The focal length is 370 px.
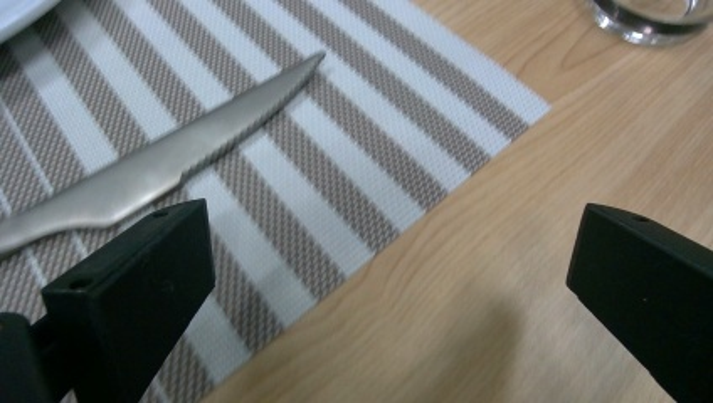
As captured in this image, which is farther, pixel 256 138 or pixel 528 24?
pixel 528 24

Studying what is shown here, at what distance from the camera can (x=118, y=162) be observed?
0.397ft

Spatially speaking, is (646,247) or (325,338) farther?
(325,338)

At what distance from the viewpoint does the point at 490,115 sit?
141 mm

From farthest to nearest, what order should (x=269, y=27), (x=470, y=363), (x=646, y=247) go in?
(x=269, y=27) > (x=470, y=363) > (x=646, y=247)

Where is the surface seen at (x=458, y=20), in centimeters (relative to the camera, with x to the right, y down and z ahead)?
(4.6, -8.2, 16.4)

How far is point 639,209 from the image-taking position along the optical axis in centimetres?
12.5

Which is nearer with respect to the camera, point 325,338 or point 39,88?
point 325,338

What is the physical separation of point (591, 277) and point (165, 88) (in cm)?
15.3

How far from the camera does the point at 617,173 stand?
0.428 ft

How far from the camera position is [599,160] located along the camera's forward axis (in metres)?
0.133

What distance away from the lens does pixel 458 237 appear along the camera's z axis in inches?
4.65

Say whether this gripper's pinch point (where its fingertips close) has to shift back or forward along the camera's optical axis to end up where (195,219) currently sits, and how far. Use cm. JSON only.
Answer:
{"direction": "back", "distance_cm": 3.6}

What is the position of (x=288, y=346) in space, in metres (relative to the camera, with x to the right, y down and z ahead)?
(-0.019, 0.041, 0.102)

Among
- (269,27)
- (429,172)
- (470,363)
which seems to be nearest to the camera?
(470,363)

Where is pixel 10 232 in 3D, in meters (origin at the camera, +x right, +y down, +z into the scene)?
(-0.103, 0.009, 0.108)

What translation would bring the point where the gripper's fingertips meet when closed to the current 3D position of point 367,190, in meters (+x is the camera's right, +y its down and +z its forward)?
(-0.006, -0.011, 0.011)

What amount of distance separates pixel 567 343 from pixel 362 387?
2.38 inches

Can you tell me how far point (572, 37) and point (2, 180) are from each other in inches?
8.99

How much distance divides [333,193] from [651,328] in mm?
88

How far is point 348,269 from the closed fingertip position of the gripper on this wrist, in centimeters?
1.8

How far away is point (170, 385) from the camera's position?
9.7cm

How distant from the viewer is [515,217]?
0.122 m

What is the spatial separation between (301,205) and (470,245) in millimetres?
56

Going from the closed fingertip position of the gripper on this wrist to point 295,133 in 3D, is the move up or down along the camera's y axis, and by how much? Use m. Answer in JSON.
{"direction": "up", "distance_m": 0.032}

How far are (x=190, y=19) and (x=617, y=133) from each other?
18.3cm

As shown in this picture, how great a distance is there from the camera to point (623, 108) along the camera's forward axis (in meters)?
0.144
